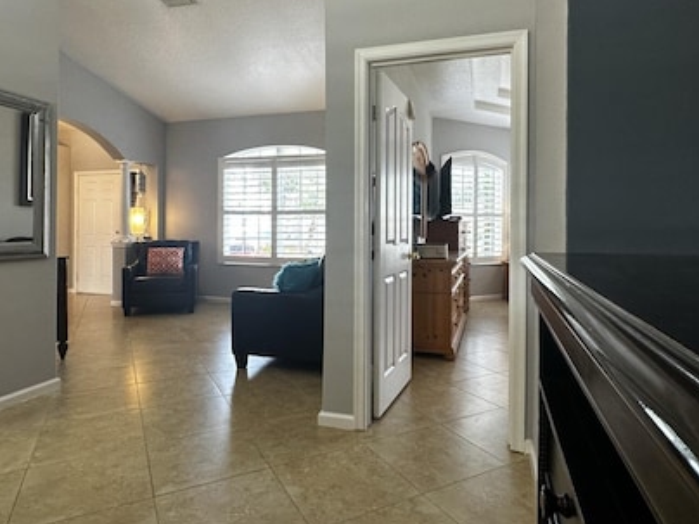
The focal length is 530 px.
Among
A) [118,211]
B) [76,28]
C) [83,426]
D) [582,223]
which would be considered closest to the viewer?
[582,223]

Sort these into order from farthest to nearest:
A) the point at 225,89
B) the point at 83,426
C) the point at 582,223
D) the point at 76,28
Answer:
the point at 225,89 → the point at 76,28 → the point at 83,426 → the point at 582,223

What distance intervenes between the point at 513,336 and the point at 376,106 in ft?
4.63

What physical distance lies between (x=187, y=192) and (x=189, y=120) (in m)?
1.10

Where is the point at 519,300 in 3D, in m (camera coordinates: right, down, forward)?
(0.86, 0.18, 2.70)

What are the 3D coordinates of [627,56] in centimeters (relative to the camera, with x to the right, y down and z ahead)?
(65, -48, 122)

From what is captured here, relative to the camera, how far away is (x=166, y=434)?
9.55 ft

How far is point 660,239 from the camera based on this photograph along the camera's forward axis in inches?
48.0

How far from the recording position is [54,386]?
3608 millimetres

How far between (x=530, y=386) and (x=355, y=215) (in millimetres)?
1228

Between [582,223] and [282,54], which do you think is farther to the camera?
[282,54]

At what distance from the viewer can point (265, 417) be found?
3.17 meters

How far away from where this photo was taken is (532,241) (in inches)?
102

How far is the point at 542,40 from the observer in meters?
2.17

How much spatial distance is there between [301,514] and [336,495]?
197 mm

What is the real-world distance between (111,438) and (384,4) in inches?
107

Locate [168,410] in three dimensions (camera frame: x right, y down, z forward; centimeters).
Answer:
(-110, 89, 329)

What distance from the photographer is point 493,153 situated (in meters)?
8.41

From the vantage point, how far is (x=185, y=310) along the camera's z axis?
698cm

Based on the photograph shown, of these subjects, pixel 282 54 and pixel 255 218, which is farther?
pixel 255 218

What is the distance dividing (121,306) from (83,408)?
4069mm

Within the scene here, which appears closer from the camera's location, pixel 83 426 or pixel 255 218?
pixel 83 426

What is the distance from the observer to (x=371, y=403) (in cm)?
303
